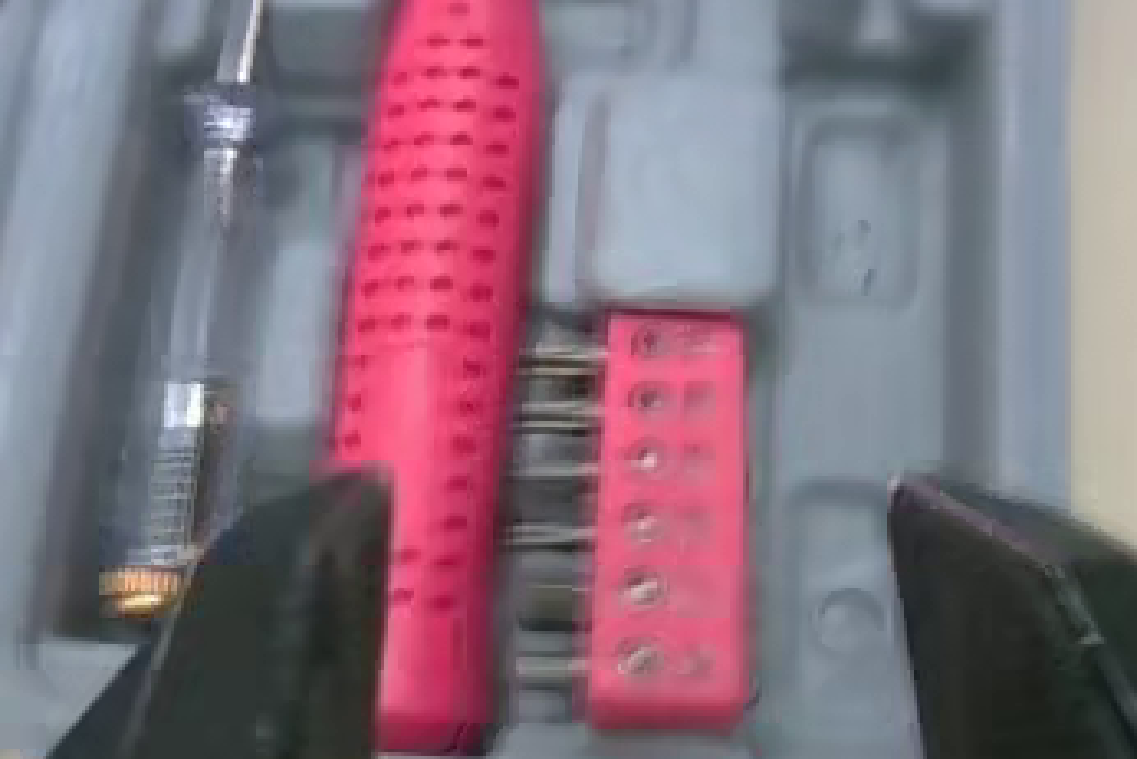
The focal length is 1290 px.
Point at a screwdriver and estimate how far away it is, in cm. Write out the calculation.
Location: (445, 234)
Opposite edges: (356, 229), (530, 245)
Apparent size = √((530 - 356)² + (245 - 229)²) = 175 px
Real size ≈ 2.0 cm
Depth = focal length · real size / apparent size = 1290 · 2.0 / 175 = 14.7 cm
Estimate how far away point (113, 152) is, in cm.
15.3
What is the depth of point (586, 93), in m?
0.155
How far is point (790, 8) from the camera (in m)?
0.155
